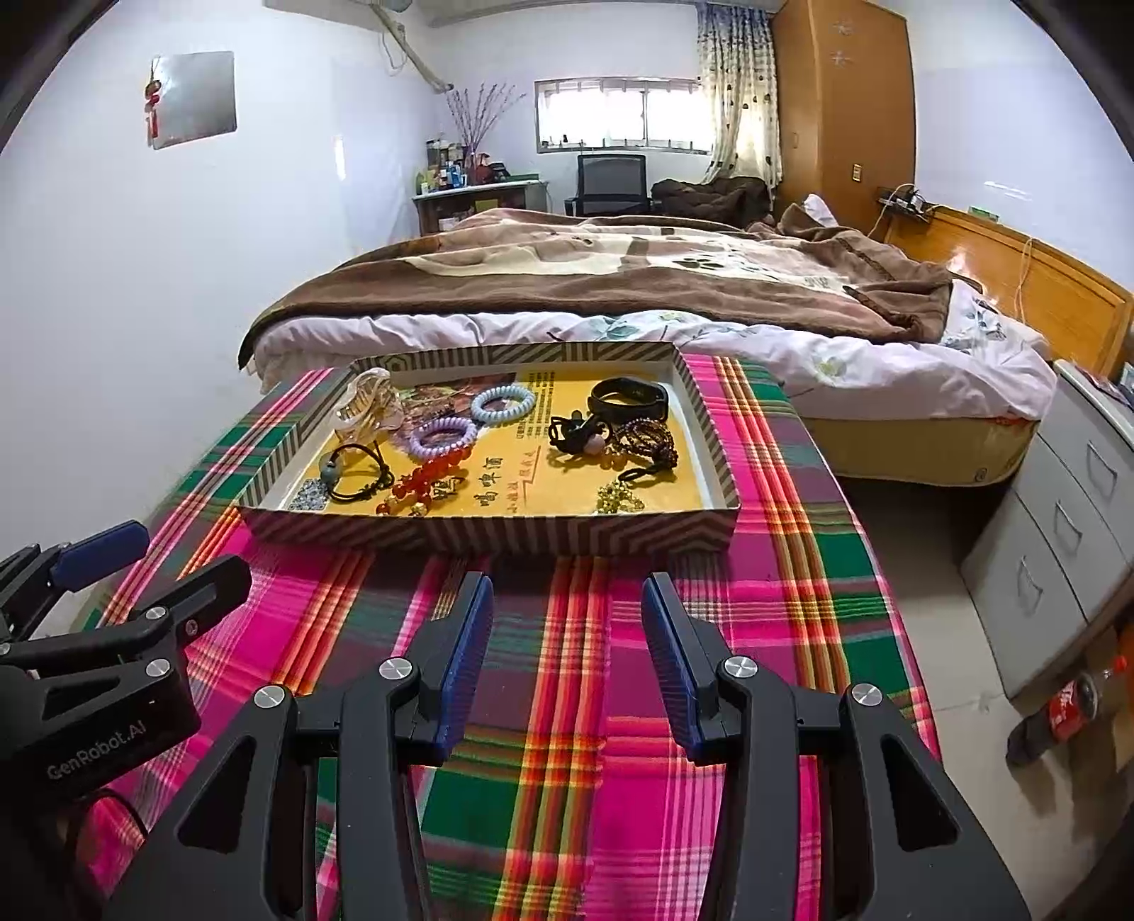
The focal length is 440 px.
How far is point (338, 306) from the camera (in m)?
0.747
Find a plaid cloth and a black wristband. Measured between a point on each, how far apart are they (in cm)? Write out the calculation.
Plaid cloth: pixel (568, 804), depth ~ 13.9 cm
Black wristband: pixel (651, 401), depth ~ 35.4 cm
Gap in the image plane ~ 20.6 cm
Depth gap = 35.4 - 13.9 = 21.5 cm
Distance = sqrt(gap in the image plane**2 + depth gap**2) = sqrt(20.6**2 + 21.5**2) = 29.8 cm
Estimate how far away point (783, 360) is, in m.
0.605
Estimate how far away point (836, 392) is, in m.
0.596
